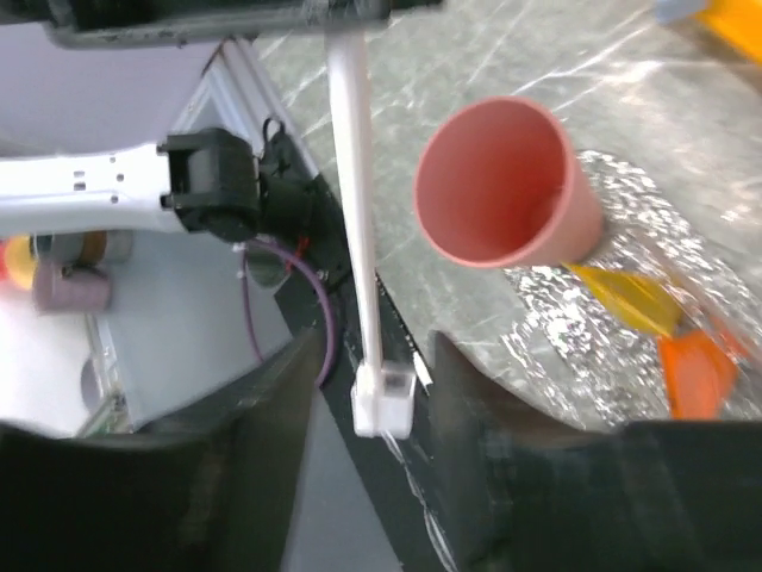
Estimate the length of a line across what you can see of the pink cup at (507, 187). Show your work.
Physical size ≈ 8.6 cm
Opposite edges: (503, 97), (511, 266)
Size in pixels = √((511 − 503)² + (266 − 97)²) = 169 px
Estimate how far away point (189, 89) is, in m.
0.657
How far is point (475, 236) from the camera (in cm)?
29.2
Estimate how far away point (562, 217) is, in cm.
21.7
